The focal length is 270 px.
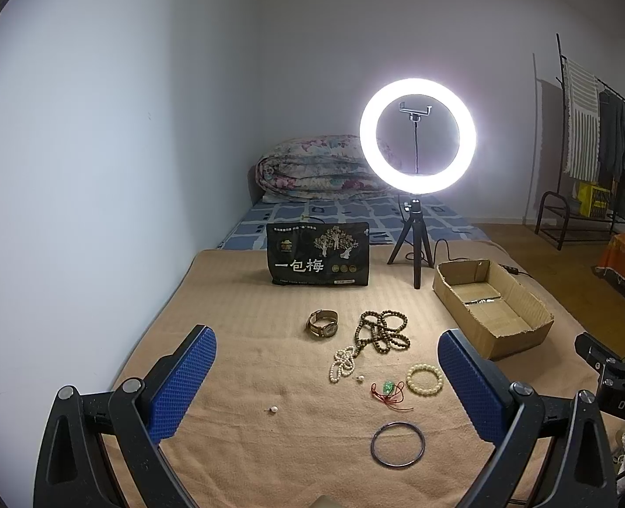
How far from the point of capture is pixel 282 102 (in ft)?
5.057

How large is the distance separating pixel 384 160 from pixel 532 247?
1656 mm

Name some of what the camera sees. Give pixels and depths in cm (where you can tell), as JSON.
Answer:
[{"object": "dark bangle", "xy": [397, 444]}, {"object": "tiny loose pearl stud", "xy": [273, 409], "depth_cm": 33.4}, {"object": "watch", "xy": [323, 324], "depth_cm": 50.2}, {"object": "pearl strand", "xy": [342, 363]}]

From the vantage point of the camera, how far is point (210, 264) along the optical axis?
73.4 centimetres

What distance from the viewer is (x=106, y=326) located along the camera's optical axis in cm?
36.5

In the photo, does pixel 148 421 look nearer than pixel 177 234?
Yes

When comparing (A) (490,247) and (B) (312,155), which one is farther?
(B) (312,155)

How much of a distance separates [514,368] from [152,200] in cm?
80.7

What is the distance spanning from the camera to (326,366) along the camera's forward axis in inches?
16.04

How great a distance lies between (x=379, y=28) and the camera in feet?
4.166

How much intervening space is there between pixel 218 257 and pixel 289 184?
671mm

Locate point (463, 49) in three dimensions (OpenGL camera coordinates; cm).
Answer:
(105.4, 146.2, -127.6)

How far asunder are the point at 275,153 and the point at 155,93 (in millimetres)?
802

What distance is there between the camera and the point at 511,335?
12.77 inches

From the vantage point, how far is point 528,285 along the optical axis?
0.538 m

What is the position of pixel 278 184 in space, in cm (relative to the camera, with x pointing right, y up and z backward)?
(-17.0, 34.5, -130.8)

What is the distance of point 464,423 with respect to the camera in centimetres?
27.3

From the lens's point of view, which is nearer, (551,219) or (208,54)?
(208,54)
